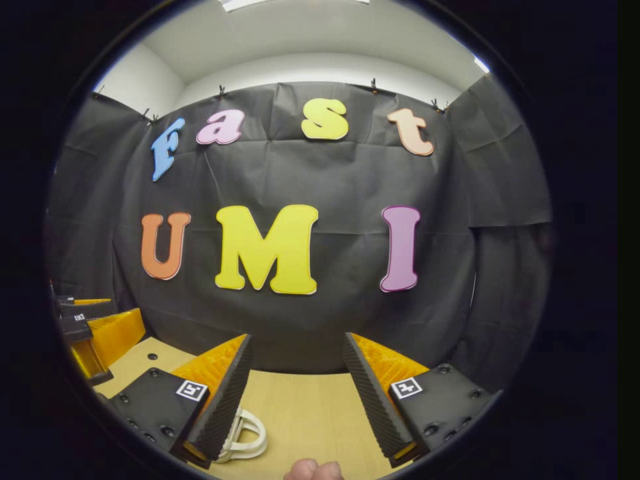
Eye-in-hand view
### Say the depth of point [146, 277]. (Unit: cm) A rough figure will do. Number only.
71

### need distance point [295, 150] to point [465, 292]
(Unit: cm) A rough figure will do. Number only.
103

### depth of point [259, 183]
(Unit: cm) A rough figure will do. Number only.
70

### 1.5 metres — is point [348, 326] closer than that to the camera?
Yes.

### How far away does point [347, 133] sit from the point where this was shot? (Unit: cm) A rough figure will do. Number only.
74

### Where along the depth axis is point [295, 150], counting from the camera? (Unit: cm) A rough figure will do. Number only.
73

